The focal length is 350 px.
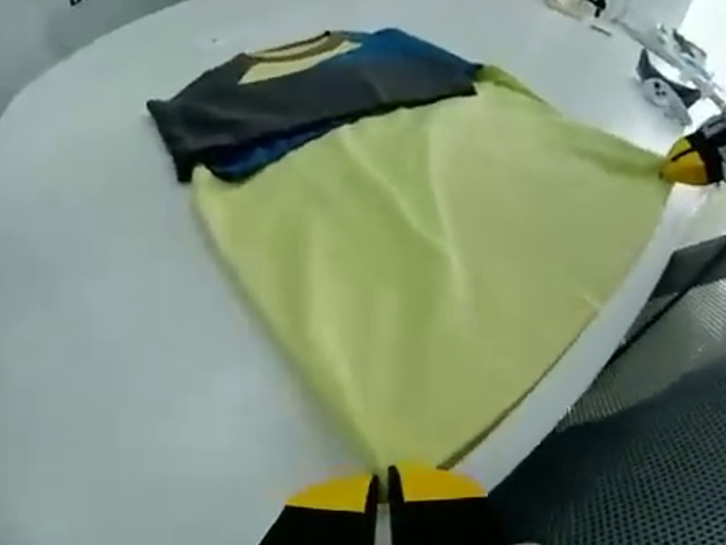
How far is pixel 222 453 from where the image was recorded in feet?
0.45

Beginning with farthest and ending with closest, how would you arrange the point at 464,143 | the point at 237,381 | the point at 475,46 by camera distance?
1. the point at 475,46
2. the point at 464,143
3. the point at 237,381

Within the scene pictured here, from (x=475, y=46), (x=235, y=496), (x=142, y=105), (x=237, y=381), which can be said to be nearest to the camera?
(x=235, y=496)

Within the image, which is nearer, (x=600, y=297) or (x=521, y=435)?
(x=521, y=435)

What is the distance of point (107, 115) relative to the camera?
0.30m

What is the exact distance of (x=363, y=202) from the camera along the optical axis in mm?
218

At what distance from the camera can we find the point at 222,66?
331mm

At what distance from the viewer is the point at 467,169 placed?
0.24 m

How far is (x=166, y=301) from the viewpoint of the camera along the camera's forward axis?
178mm

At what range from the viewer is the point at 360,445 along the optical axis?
144 mm

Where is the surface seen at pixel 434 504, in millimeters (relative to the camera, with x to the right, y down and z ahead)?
(19, 61, 76)

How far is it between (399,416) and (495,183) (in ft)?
0.58

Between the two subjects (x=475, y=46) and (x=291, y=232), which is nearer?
(x=291, y=232)

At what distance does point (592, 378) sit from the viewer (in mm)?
163

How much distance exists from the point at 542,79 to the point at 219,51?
430 millimetres

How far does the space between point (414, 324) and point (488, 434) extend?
6.7cm

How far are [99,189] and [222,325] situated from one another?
191 mm

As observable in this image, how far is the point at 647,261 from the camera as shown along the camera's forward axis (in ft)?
0.70

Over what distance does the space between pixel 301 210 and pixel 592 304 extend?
7.69 inches

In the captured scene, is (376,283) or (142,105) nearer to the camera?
(376,283)

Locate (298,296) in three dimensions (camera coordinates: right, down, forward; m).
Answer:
(-0.034, 0.012, 0.181)

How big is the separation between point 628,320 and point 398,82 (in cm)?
28.4

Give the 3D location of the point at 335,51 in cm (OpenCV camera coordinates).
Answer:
(-3.1, -26.0, 34.9)
